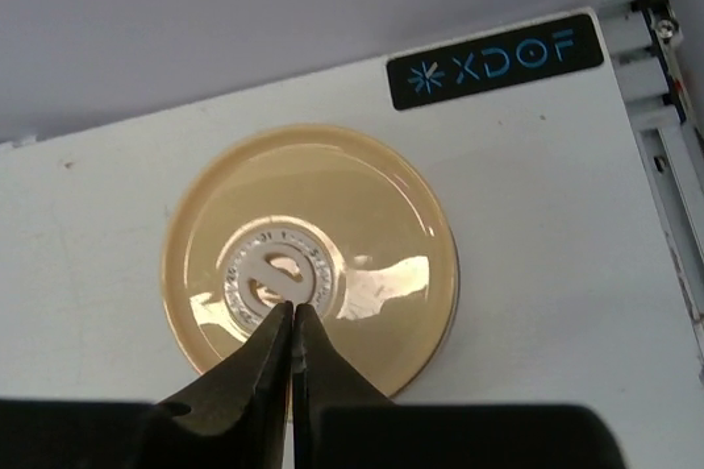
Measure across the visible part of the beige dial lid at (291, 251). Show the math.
Physical size ~ 11.4 cm
Endpoints: (166, 237), (456, 271)
Size in the image = sqrt((456 - 166)**2 + (271 - 237)**2) = 292 px
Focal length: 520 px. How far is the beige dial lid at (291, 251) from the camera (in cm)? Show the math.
Depth = focal length * physical size / size in the image = 520 * 11.4 / 292 = 20.3 cm
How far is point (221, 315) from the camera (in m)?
0.20
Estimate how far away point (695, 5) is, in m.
0.26
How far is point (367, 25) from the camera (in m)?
0.28
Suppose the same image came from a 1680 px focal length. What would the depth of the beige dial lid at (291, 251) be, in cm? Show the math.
Depth = focal length * physical size / size in the image = 1680 * 11.4 / 292 = 65.6 cm
